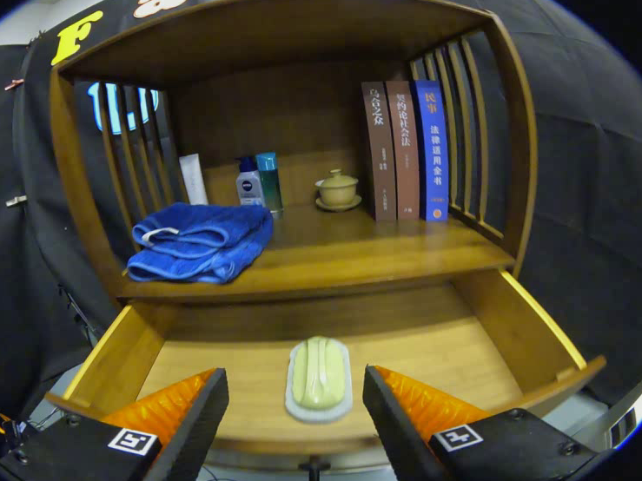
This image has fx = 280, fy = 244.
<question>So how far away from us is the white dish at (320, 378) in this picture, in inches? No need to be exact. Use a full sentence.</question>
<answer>The range from the camera to the white dish at (320, 378) is 11 inches.</answer>
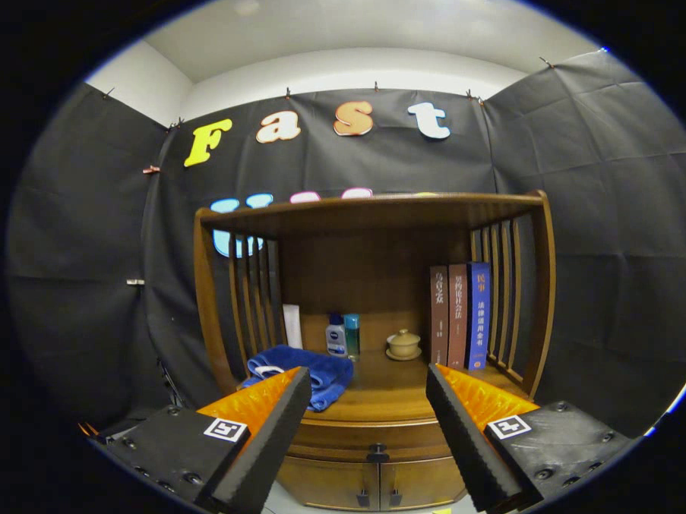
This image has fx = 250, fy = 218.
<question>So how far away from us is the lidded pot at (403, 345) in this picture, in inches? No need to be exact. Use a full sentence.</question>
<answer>The range from the camera to the lidded pot at (403, 345) is 21 inches.</answer>
